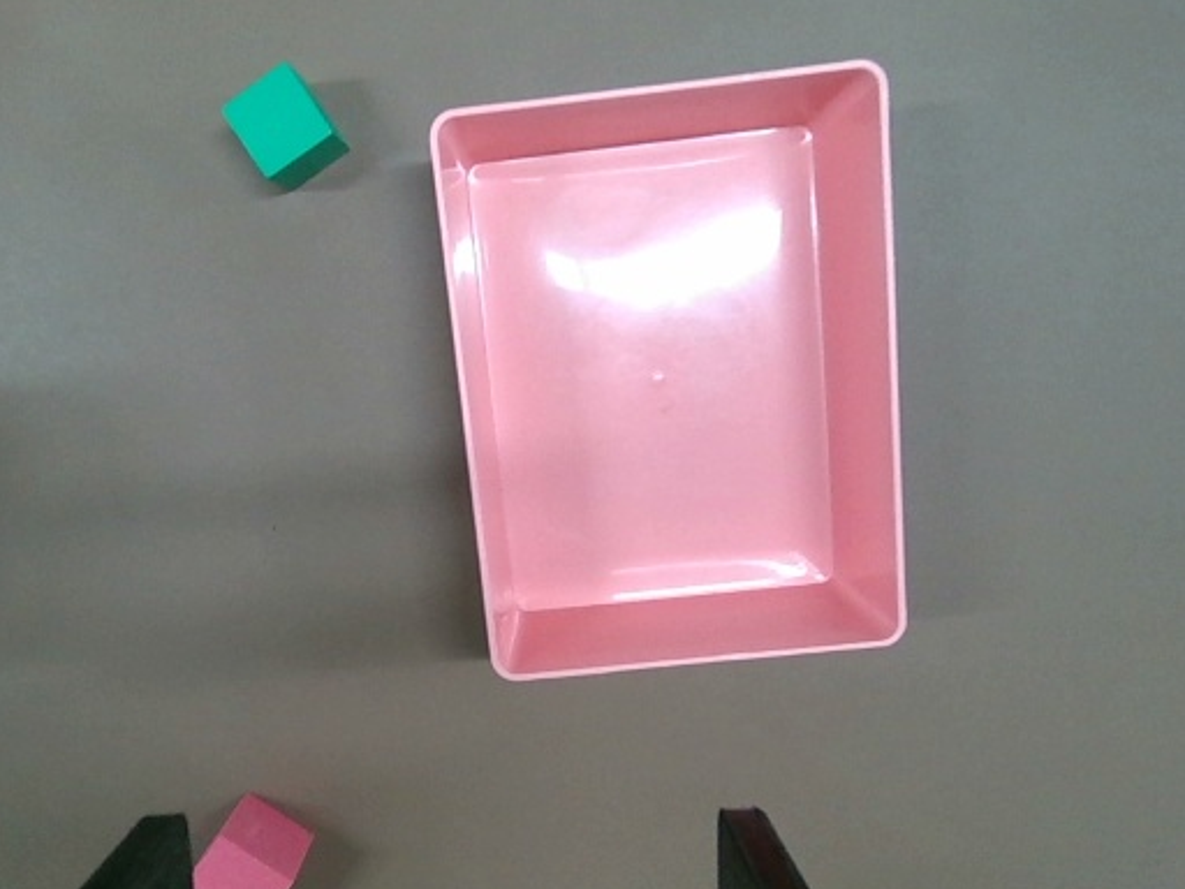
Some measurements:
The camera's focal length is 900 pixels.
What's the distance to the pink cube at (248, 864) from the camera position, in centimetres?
About 60.8 cm.

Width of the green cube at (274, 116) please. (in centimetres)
About 5.2 cm.

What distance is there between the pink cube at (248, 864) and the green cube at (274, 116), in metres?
About 0.484 m.

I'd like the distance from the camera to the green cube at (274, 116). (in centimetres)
About 52.6 cm.

